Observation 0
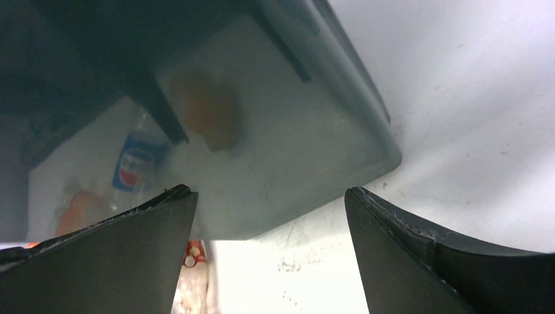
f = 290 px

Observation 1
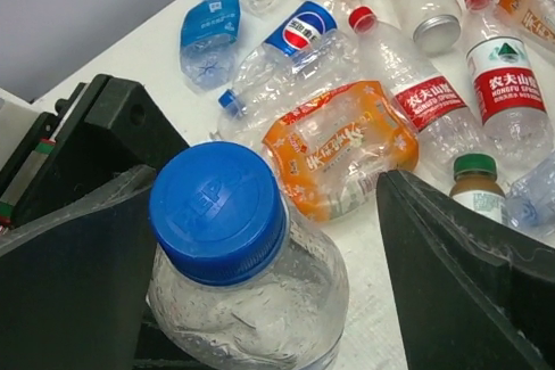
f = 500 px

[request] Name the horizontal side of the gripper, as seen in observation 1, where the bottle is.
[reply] right
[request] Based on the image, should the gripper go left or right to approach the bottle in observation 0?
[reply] left
